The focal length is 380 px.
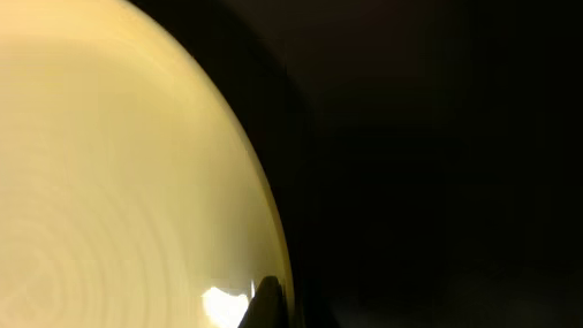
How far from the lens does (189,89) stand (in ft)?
0.357

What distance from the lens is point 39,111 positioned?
11.6 centimetres

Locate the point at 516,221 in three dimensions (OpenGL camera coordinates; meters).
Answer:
(0.060, -0.015, -0.101)

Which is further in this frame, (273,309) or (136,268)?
(136,268)

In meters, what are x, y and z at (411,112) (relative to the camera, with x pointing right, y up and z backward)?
(0.033, 0.014, -0.104)

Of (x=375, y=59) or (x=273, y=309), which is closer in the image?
(x=273, y=309)

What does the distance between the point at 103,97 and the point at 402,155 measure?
0.297ft

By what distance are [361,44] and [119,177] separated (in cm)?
8.2

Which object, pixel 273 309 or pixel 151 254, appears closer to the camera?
pixel 273 309

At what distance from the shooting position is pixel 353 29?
0.106 m

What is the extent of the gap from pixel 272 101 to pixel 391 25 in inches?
1.53

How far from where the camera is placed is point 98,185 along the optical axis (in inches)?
4.51

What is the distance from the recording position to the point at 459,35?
102 millimetres

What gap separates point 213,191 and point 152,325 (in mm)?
47

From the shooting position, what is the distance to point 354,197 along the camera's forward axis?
10.7 cm

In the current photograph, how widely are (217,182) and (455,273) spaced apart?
0.072 meters

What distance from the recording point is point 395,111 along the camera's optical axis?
10.5cm

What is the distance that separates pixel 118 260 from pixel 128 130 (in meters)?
0.041

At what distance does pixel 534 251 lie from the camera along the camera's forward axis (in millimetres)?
101

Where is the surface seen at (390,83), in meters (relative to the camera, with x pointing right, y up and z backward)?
(0.027, 0.022, -0.105)

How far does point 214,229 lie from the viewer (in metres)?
0.109
